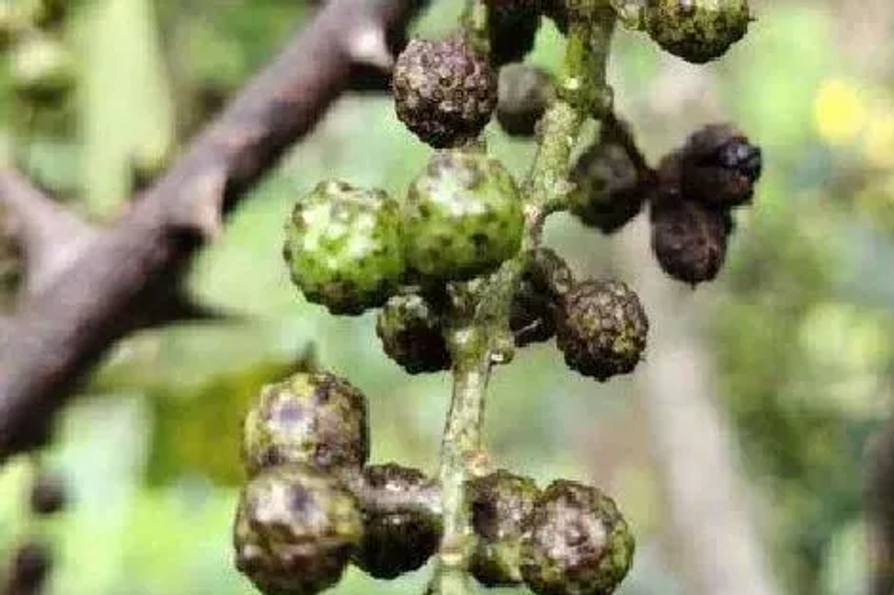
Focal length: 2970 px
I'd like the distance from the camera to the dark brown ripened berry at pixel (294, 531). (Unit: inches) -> 3.7 inches
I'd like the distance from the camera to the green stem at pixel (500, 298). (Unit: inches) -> 4.0 inches
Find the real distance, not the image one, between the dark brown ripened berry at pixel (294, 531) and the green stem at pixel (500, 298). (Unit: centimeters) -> 1.4 centimeters
